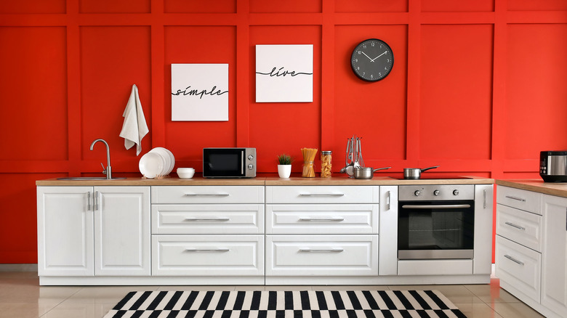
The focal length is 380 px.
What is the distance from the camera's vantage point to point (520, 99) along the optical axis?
3.40 meters

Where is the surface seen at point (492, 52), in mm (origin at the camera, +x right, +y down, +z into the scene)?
(1861, -948, 3383)

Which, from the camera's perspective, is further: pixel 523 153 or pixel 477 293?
pixel 523 153

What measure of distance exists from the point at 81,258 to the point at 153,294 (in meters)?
0.66

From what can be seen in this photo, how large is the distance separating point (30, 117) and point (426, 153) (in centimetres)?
357

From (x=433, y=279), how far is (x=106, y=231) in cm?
256

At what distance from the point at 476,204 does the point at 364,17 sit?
1.84 m

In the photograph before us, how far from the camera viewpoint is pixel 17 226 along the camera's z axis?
11.2 ft

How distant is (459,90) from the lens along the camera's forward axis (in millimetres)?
3404

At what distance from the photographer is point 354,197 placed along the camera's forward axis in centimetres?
292

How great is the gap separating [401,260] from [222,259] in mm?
1375

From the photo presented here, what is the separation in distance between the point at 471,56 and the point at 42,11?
151 inches

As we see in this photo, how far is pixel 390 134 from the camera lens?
11.2ft

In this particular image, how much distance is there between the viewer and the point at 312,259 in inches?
114

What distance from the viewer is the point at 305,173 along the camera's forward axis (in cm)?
325

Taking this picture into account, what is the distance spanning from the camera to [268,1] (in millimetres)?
3383

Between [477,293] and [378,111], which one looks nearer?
[477,293]

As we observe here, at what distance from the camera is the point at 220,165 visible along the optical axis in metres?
3.10

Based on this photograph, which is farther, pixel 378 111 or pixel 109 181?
pixel 378 111

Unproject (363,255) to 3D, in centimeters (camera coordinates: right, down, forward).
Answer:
(61, 74, 291)

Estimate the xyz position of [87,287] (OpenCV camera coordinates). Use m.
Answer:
(-1.52, 0.99, 2.95)
